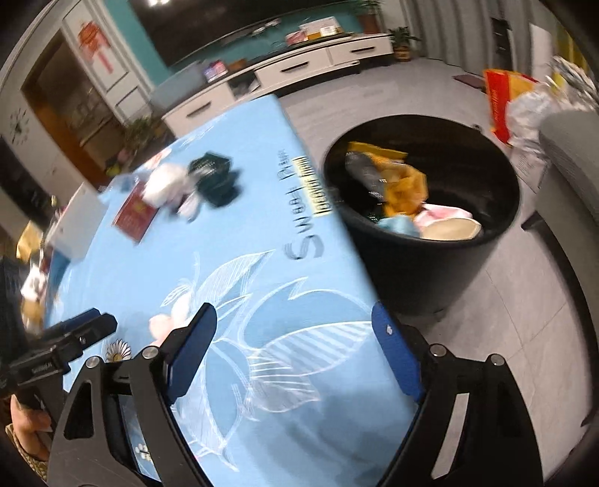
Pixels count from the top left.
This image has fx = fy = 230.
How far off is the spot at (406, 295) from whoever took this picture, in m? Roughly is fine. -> 0.23 m.
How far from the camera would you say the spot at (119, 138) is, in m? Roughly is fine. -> 2.57 m.
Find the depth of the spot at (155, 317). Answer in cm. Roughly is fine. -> 21 cm.
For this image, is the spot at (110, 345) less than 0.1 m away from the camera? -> No.
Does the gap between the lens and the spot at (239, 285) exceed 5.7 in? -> Yes.
